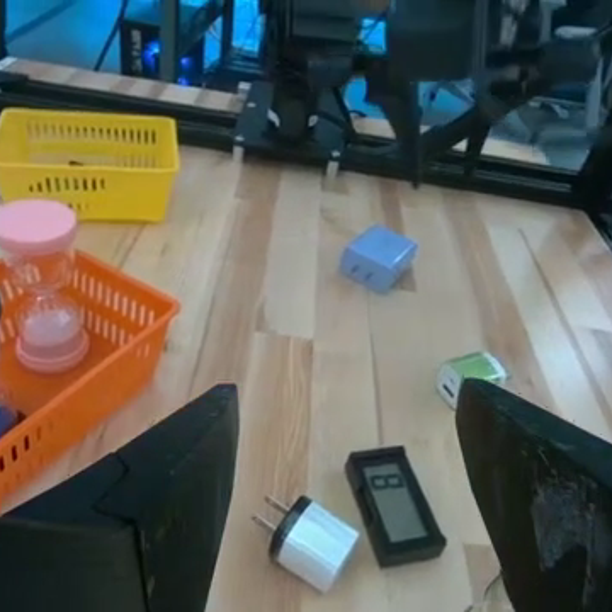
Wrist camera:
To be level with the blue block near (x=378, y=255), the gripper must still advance 35.2 cm.
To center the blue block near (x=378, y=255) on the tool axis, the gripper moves 5.0 cm right and 5.8 cm down.
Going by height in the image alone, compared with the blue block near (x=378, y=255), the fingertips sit lower.
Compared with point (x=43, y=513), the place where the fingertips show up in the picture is higher.
